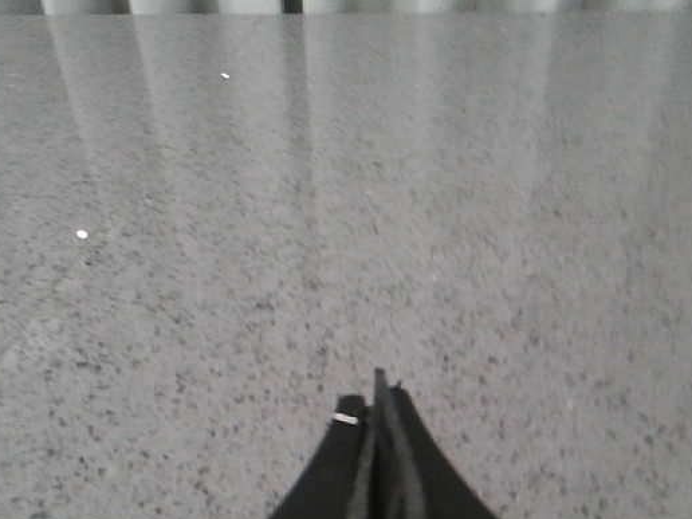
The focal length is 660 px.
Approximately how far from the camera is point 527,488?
0.573 ft

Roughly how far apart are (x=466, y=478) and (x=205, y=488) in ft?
0.231

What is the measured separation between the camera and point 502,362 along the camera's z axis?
0.217 metres

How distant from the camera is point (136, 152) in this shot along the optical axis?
0.377m

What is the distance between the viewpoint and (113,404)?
0.208 m

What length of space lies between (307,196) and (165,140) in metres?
0.117

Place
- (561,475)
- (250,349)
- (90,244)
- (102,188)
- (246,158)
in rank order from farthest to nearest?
(246,158)
(102,188)
(90,244)
(250,349)
(561,475)

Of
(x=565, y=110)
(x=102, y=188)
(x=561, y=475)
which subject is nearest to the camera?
(x=561, y=475)

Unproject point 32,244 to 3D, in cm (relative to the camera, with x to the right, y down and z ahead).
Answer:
(-13.6, -0.6, 29.3)

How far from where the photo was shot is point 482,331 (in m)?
0.230

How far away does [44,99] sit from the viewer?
45.7cm

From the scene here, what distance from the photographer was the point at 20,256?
0.285 metres

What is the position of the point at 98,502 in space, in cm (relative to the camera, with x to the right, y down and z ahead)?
(-6.5, 6.4, 17.8)

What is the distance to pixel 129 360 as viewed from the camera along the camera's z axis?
0.740ft

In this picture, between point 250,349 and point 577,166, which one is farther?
point 577,166

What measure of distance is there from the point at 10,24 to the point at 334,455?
0.693 meters

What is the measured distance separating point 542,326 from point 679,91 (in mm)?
284

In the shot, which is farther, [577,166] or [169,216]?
[577,166]

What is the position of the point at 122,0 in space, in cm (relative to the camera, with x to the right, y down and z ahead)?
(-23.1, -26.8, 69.8)

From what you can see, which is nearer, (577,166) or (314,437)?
(314,437)

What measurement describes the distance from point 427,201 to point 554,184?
0.216 feet

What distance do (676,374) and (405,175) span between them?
0.170 meters

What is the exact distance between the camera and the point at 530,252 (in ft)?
0.895
